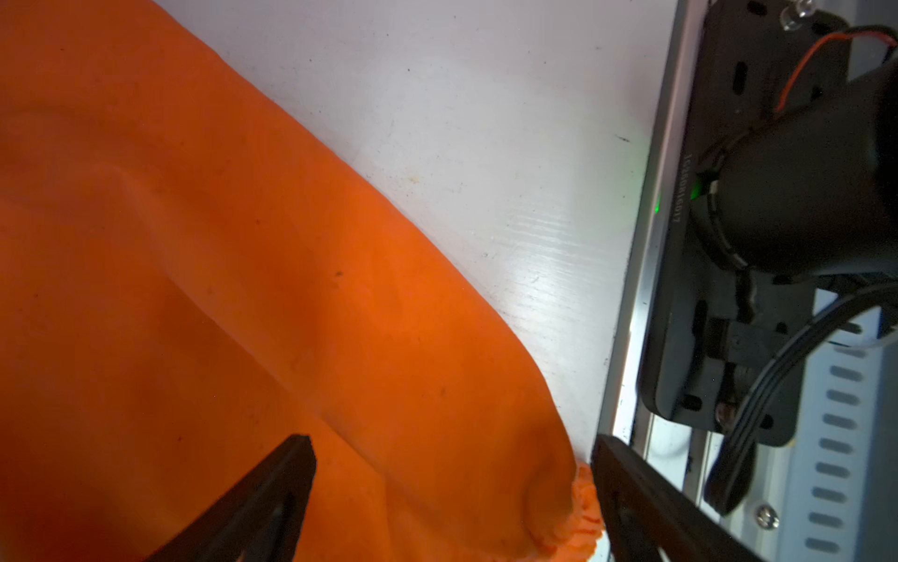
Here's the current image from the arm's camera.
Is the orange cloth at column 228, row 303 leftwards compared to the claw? yes
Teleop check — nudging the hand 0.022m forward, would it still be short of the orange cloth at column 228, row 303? yes
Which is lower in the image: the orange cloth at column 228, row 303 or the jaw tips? the jaw tips
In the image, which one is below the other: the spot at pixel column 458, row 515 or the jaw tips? the spot at pixel column 458, row 515
